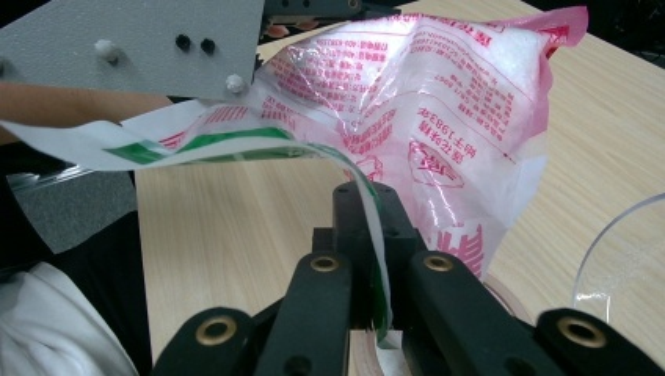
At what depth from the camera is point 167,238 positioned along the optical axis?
297 mm

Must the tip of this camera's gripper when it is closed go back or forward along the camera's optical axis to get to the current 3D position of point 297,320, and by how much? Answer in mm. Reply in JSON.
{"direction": "back", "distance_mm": 56}

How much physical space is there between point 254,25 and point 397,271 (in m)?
0.083

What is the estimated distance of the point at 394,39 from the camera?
5.75 inches

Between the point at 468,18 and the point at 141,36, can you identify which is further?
the point at 468,18

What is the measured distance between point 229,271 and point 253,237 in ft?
0.114

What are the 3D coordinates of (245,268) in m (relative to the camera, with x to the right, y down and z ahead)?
(-0.069, 0.065, 0.274)

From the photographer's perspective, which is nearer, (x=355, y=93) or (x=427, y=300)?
(x=427, y=300)

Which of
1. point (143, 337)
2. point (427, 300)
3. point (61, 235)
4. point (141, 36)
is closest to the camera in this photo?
point (427, 300)

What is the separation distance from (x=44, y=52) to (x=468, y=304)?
0.374 ft

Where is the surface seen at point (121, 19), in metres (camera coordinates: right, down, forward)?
(-0.056, -0.045, 0.090)

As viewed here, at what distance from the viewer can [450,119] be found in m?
0.145

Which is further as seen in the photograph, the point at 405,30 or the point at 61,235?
the point at 61,235

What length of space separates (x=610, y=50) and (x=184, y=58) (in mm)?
534

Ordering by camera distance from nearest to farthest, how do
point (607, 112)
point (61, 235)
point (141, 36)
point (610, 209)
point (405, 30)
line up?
1. point (141, 36)
2. point (405, 30)
3. point (610, 209)
4. point (607, 112)
5. point (61, 235)

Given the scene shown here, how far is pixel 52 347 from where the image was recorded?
0.288 meters

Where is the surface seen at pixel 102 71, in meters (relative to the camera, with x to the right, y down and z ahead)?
(-0.063, -0.032, 0.092)

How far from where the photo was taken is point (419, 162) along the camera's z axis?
132mm

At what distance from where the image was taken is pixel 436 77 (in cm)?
14.5

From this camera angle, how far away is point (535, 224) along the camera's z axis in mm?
281

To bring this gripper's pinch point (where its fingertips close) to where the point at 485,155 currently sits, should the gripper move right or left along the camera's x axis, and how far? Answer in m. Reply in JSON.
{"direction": "right", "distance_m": 0.057}

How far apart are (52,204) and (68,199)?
0.167ft

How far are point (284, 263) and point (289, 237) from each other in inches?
0.98

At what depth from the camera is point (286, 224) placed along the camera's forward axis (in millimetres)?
298

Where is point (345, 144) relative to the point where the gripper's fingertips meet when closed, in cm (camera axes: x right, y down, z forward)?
(-0.3, -2.6, 4.1)

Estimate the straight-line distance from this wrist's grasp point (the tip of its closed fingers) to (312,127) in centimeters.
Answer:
5.3

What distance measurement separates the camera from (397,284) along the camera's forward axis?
7.8 centimetres
